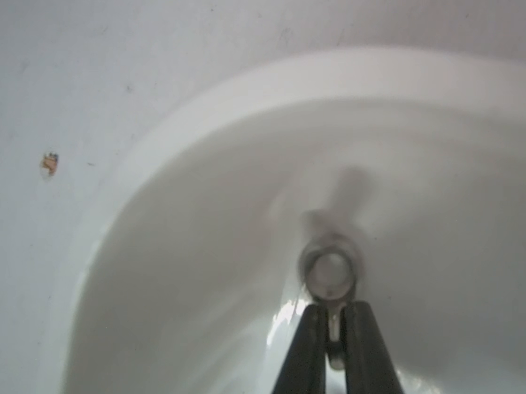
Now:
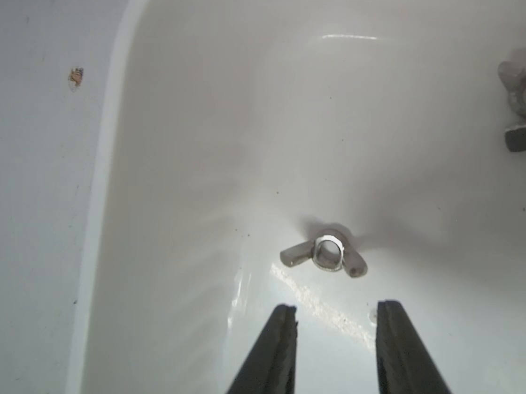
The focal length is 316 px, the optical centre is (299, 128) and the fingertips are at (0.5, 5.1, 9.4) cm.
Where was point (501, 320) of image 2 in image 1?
out of view
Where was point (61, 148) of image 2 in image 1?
[29, 249]
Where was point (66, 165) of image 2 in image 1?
[35, 271]
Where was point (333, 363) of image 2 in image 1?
out of view
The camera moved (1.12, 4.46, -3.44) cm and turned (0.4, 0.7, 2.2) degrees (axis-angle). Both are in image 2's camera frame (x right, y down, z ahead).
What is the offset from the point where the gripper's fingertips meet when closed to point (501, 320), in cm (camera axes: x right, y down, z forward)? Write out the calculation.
In image 1: out of view, so can't triangulate
Estimated depth ≈ 12.0 cm
Right of the camera ≈ 7.7 cm
Down from the camera ≈ 6.8 cm
Offset = (right, down, depth) − fingertips = (7.7, 6.8, 12.0) − (0.5, 5.1, 9.4) = (7.2, 1.7, 2.6) cm
Between the fingers? no
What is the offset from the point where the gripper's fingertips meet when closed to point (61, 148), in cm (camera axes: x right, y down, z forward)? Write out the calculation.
In image 1: (29, 249)
Lens distortion: small
Corrected for the turn = (29, 249) rotated by (-0.4, -0.7, -2.2) degrees = (26, 263)
Disparity in y = 263 − 148 = 115 px
Pixels from centre = 263 − 128 = 135 px
Depth = (focal length × move down − pixels from centre × move ahead) / disparity = (316 × 4.46 − 135 × (-3.44)) / 115 = (1409.36 − (-464.4)) / 115 = 1873.76 / 115 = 16.3 cm
Right of the camera ≈ -12.4 cm
Down from the camera ≈ 0.9 cm
Offset = (right, down, depth) − fingertips = (-12.4, 0.9, 16.3) − (0.5, 5.1, 9.4) = (-12.9, -4.2, 6.9) cm
Between the fingers? no
